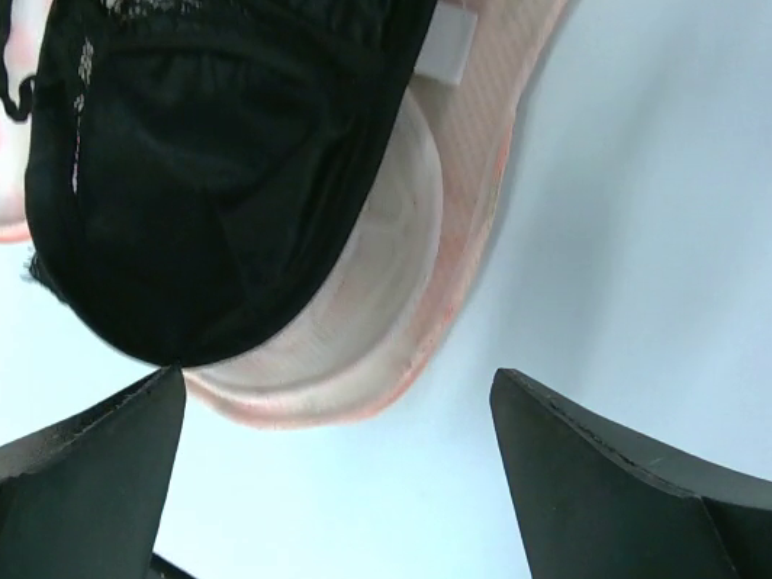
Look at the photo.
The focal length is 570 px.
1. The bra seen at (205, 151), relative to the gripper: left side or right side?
Left.
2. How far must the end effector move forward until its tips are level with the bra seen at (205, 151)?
0.104m.
